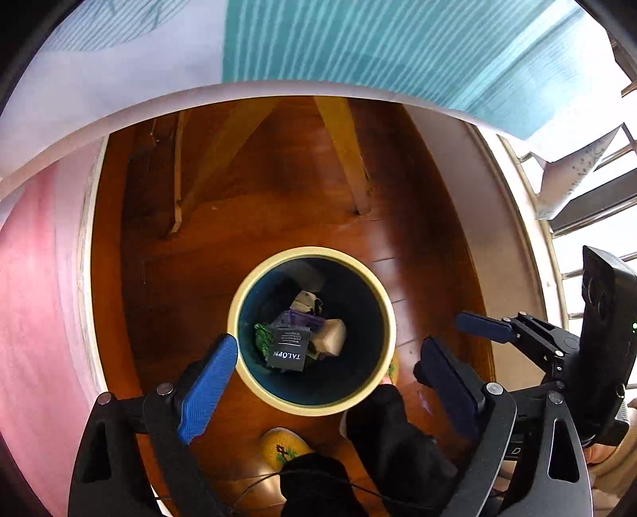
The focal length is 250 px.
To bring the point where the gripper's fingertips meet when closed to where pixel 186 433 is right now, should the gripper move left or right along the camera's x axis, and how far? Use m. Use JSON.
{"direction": "left", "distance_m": 0.046}

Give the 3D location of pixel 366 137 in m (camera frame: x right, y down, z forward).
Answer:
(0.134, -0.486, 0.778)

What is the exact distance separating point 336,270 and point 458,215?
536mm

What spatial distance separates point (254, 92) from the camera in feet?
0.263

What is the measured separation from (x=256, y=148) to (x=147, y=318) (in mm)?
562

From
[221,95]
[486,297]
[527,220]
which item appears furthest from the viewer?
[486,297]

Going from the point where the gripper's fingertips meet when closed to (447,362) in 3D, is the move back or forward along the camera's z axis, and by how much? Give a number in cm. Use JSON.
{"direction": "back", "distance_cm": 4.6}

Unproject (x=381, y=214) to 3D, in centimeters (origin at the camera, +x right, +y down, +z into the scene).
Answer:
(15.8, -17.8, 72.6)

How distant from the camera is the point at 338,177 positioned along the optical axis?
0.705 metres

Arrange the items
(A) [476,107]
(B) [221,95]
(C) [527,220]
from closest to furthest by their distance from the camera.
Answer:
(B) [221,95] < (A) [476,107] < (C) [527,220]

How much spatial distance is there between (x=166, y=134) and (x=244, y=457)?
3.224 ft

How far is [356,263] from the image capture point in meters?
0.382

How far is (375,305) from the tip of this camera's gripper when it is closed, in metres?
0.282

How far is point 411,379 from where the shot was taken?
657 millimetres

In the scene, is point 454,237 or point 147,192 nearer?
point 147,192

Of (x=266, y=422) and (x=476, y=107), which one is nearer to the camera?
(x=476, y=107)

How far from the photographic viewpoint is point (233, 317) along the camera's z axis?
1.043 ft

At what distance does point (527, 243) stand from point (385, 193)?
46.6 cm

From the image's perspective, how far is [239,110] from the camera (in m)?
0.239

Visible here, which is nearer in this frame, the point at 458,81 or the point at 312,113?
the point at 458,81

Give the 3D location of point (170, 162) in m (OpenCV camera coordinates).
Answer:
(-0.464, -0.323, 0.554)

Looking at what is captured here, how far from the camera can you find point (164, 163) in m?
0.550

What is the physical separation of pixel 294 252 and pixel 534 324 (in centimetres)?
32.0

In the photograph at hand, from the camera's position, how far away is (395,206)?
0.749 metres

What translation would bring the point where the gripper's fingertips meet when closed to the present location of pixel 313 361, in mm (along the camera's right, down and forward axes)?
(-34, 157, 376)

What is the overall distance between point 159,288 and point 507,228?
923 millimetres

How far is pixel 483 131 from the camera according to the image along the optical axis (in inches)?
20.40
